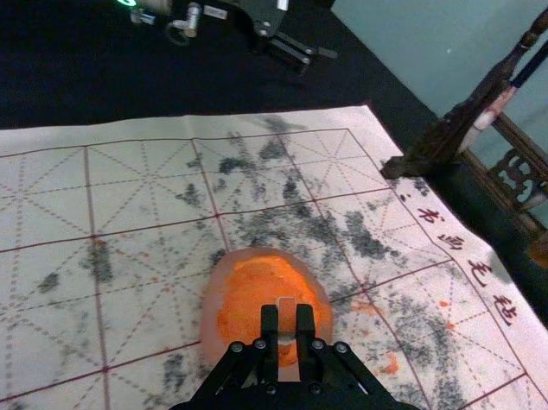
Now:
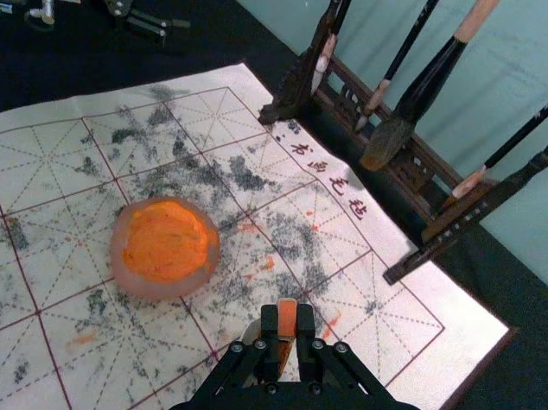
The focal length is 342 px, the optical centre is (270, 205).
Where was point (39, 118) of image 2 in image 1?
[150, 133]
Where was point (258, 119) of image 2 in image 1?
[380, 171]
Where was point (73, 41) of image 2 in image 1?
[196, 59]
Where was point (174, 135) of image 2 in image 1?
[286, 174]
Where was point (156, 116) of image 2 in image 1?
[268, 149]
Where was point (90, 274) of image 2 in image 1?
[172, 330]
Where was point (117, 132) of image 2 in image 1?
[225, 160]
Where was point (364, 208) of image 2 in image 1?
[513, 310]
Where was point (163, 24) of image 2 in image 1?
[308, 51]
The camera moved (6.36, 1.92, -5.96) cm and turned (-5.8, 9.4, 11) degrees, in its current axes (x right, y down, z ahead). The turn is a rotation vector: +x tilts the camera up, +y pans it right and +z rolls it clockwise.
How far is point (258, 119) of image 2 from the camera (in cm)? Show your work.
In image 1: (380, 171)
Lens distortion: small
Corrected for the turn = (380, 171) rotated by (5.8, -9.4, -11) degrees = (311, 123)
Parallax in x = 311 − 258 = 53 px
Pixels from centre = 311 − 270 = 41 px
Depth = (focal length × move right − pixels from centre × move ahead) ÷ parallax = (342 × 6.36 − 41 × (-5.96)) ÷ 53 = (2175.12 − (-244.36)) ÷ 53 = 2419.48 ÷ 53 = 45.7 cm
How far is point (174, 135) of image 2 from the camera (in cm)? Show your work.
In image 1: (286, 174)
Lens distortion: small
Corrected for the turn = (286, 174) rotated by (5.8, -9.4, -11) degrees = (220, 141)
Parallax in x = 220 − 174 = 46 px
Pixels from centre = 220 − 270 = -50 px
Depth = (focal length × move right − pixels from centre × move ahead) ÷ parallax = (342 × 6.36 − (-50) × (-5.96)) ÷ 46 = (2175.12 − 298) ÷ 46 = 1877.12 ÷ 46 = 40.8 cm
